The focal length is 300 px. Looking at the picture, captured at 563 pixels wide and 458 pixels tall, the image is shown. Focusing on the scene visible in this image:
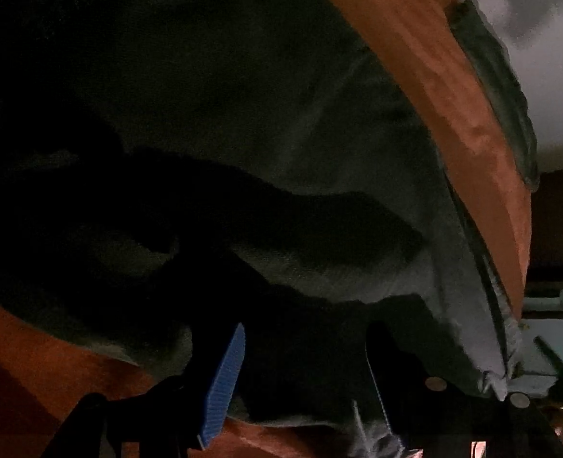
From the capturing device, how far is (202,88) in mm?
135

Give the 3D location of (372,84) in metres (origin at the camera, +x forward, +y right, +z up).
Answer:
(0.193, 0.065, 0.108)

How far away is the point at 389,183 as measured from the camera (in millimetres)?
209

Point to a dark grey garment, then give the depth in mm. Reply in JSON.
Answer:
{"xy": [259, 115], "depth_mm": 151}

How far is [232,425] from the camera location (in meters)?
0.142

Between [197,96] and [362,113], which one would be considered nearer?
[197,96]

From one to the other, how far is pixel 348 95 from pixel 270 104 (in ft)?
0.211

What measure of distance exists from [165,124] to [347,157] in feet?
0.380

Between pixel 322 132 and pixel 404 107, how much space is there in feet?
0.278

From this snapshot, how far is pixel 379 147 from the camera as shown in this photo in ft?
0.666

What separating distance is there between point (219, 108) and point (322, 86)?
7.3cm

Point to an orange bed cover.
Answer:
(428,42)

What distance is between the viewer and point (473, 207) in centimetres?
35.1

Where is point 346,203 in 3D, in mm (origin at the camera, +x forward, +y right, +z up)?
(187, 42, 16)

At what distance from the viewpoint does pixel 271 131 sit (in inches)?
6.16

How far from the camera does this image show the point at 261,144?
154 millimetres

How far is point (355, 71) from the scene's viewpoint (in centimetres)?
18.5
